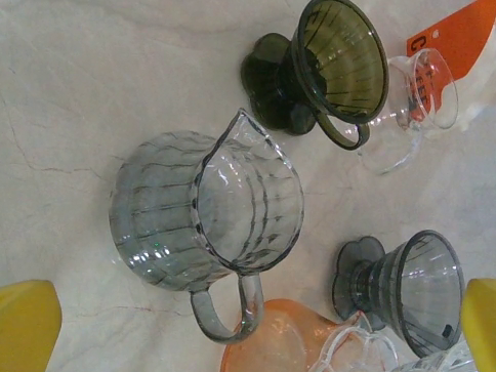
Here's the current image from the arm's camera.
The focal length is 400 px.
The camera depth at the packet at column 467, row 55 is 44.3 cm.
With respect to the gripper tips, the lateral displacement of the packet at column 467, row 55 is 23.5 cm right.
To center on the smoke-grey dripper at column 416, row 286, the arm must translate right.
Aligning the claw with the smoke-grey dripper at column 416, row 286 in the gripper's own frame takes 15.5 cm right and 21.6 cm down.
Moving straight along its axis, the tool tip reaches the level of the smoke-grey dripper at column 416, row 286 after 22.1 cm.
